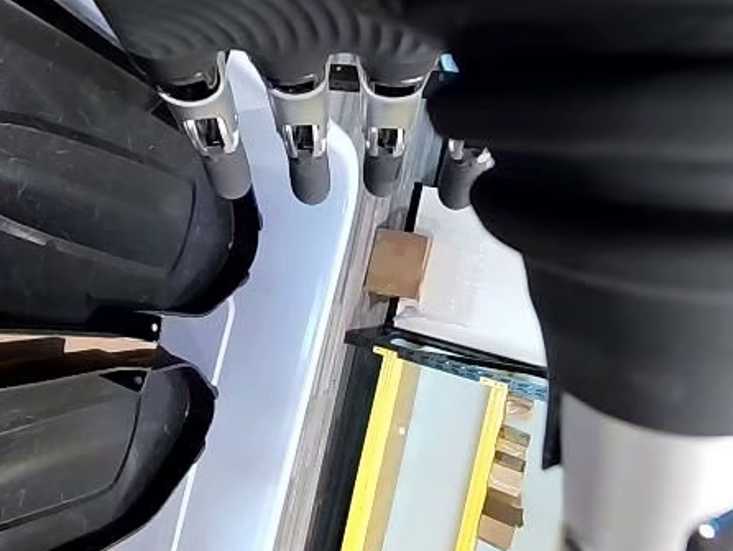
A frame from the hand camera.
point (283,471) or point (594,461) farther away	point (283,471)
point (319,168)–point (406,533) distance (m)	1.271
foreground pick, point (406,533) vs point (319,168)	point (319,168)
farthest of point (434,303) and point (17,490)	point (434,303)
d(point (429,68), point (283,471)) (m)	0.365
